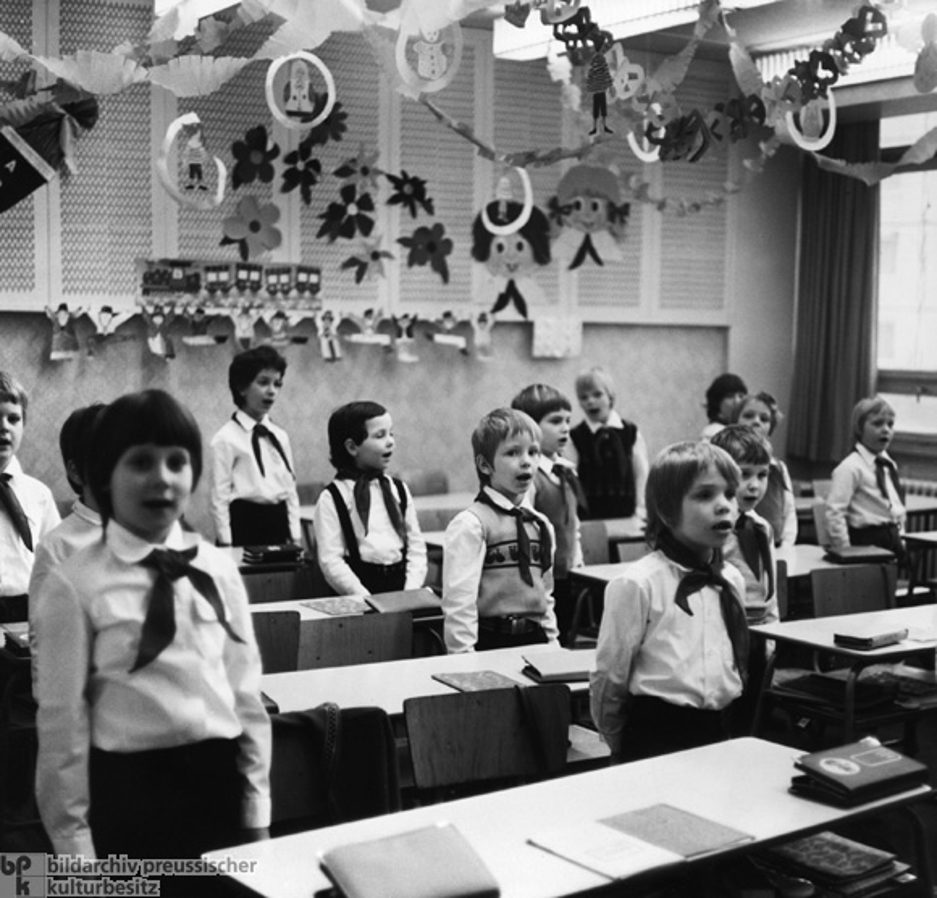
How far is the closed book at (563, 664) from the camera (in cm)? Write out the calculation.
Edge pixels: (523, 666), (595, 666)
Real size ≈ 19.5 cm
Size in the image = 595 - 523 = 72 px
Focal length ≈ 1400 px
Distance from the camera = focal length · real size / size in the image = 1400 · 19.5 / 72 = 379.2 cm
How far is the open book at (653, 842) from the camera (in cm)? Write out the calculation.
Edge pixels: (528, 844), (752, 836)
Real size ≈ 39.6 cm
Size in the image = √((752 - 528)² + (844 - 836)²) = 224 px
Distance from the camera = focal length · real size / size in the image = 1400 · 39.6 / 224 = 247.5 cm
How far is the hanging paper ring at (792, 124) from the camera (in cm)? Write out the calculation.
Edge pixels: (828, 89), (827, 146)
Real size ≈ 23.0 cm
Size in the image = √((828 - 827)² + (146 - 89)²) = 57 px
Distance from the camera = focal length · real size / size in the image = 1400 · 23.0 / 57 = 564.9 cm
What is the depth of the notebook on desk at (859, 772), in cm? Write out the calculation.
Edge pixels: (789, 791), (911, 758)
Real size ≈ 25.1 cm
Size in the image = √((911 - 789)² + (791 - 758)²) = 126 px
Distance from the camera = focal length · real size / size in the image = 1400 · 25.1 / 126 = 278.9 cm
